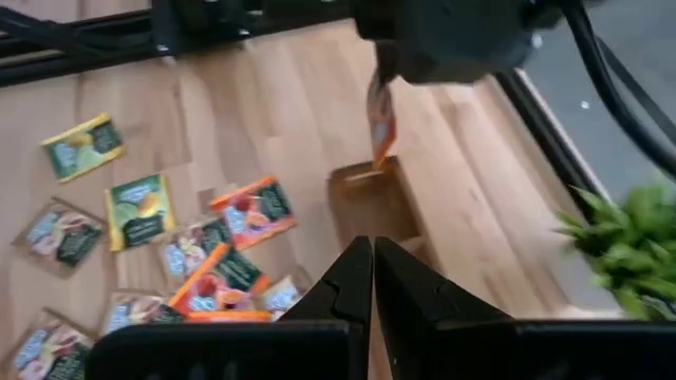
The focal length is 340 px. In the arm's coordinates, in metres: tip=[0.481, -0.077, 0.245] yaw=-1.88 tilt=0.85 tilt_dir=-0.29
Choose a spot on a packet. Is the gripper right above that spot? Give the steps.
Packet: at (86, 147)
Where the gripper would land: (361, 330)
Gap right in the image ≈ -0.319 m
Gap up in the image ≈ 0.195 m
Image right, in the arm's axes = (cos(yaw), sin(yaw)) = (cos(-1.88), sin(-1.88)) = (-0.304, -0.953)
Image up, in the arm's axes = (-sin(yaw), cos(yaw)) = (0.953, -0.304)
Move = gap right × image right + gap up × image up = -0.319 × (-0.304, -0.953) + 0.195 × (0.953, -0.304) = (0.283, 0.245) m
Target = tip + move = (0.481, -0.077) + (0.283, 0.245) = (0.764, 0.168) m
Length of the move = √(0.283² + 0.245²) = 0.374 m
Lined up (within 0.02 m)? 0.374 ≥ 0.02, so no
